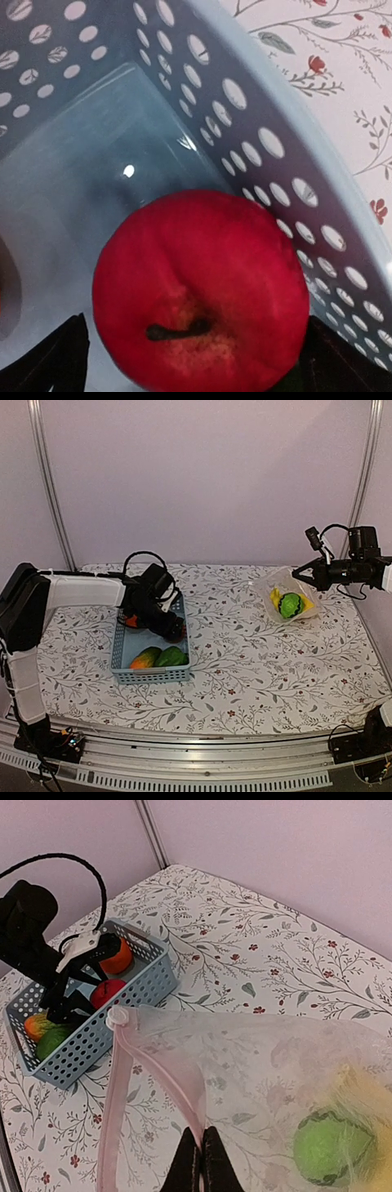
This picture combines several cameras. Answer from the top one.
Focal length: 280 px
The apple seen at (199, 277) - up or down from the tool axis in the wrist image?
up

